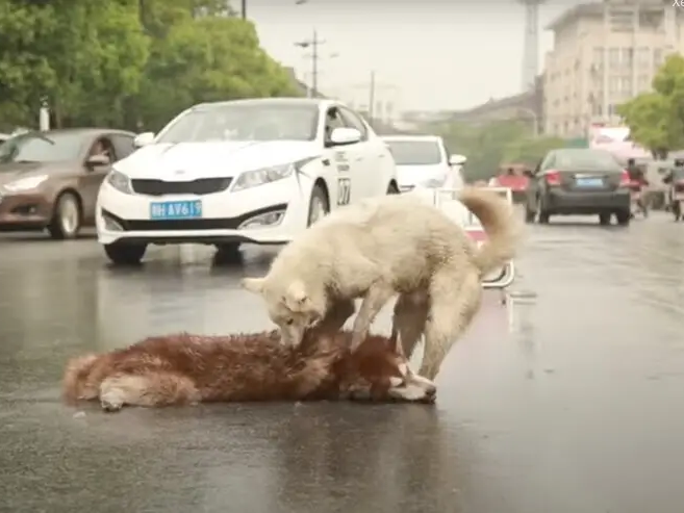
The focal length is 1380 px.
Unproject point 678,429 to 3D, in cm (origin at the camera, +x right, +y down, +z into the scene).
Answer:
(129, 66, 528)

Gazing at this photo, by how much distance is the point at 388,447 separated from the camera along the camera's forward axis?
194 inches

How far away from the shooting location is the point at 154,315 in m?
8.97

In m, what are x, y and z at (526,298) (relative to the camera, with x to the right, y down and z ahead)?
(1.39, 0.31, 10.39)

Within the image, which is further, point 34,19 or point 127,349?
point 34,19

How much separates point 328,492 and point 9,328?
466cm

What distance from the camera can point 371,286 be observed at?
5.75m

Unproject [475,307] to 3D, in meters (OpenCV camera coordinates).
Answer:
(0.58, 0.22, 5.99)

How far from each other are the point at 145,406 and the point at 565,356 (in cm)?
256

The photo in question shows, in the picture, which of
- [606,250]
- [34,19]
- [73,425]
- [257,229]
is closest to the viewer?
[73,425]

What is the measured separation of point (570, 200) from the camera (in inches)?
1007

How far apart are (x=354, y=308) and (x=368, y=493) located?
78.4 inches

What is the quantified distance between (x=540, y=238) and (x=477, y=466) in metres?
15.1

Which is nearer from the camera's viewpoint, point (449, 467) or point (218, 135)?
point (449, 467)

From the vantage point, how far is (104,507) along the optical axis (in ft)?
13.5

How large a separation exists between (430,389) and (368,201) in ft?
2.85

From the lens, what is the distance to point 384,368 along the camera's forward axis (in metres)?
5.80

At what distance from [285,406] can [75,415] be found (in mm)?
861

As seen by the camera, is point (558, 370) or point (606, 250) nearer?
point (558, 370)

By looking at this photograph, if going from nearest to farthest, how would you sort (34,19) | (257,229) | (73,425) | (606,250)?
(73,425) → (257,229) → (606,250) → (34,19)

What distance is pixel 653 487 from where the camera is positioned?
14.3ft

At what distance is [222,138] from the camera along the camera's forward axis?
13.7 metres

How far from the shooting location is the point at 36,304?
32.3ft
